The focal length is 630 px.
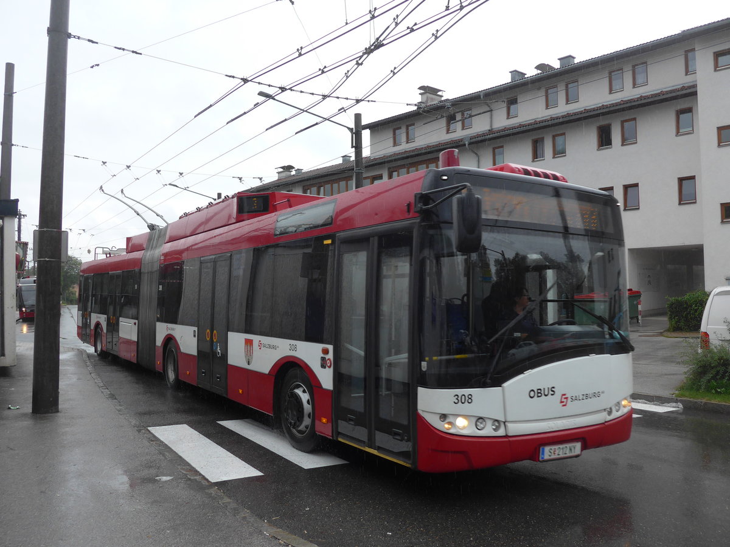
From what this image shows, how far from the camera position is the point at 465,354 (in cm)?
482

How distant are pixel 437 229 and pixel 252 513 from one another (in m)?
2.66

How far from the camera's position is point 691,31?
2627 centimetres

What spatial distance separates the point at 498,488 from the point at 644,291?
1058 inches

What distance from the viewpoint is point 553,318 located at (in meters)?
5.11

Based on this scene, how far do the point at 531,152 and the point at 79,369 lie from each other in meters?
25.0

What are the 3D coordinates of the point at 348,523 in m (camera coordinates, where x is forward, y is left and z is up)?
(4.73, 0.13, -1.89)

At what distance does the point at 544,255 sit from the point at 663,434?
3.93m

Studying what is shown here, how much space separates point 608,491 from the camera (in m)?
5.45

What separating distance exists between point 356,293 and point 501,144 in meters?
29.4

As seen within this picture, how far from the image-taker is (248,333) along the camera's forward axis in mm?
8125

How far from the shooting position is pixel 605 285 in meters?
5.59

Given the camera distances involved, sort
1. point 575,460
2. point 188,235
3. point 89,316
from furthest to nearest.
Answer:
1. point 89,316
2. point 188,235
3. point 575,460

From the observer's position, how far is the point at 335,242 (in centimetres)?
636

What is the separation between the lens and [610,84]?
31.4 metres

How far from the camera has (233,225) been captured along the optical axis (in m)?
9.23

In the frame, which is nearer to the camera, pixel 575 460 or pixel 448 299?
pixel 448 299

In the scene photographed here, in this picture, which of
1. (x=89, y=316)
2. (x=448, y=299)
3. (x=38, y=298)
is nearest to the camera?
(x=448, y=299)

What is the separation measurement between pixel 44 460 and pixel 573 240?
556cm

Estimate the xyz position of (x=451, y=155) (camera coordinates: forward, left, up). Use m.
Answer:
(5.73, -0.79, 1.07)

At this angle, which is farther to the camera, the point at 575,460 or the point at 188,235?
the point at 188,235

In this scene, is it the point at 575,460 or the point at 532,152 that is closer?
the point at 575,460

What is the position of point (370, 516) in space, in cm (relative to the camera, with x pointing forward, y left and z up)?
(488, -4, -189)
